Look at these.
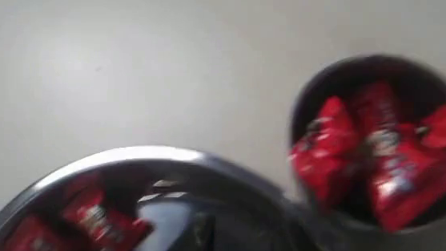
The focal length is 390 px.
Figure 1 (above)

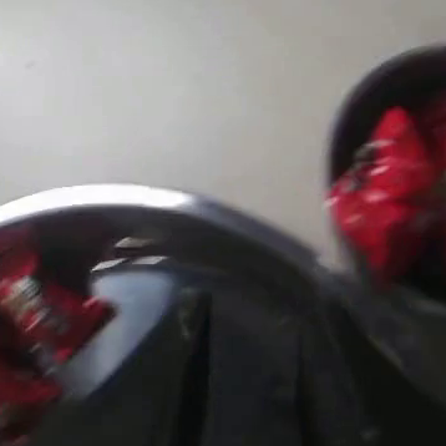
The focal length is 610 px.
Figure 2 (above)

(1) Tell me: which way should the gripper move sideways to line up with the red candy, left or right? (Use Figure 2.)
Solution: left
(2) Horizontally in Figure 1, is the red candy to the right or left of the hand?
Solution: left
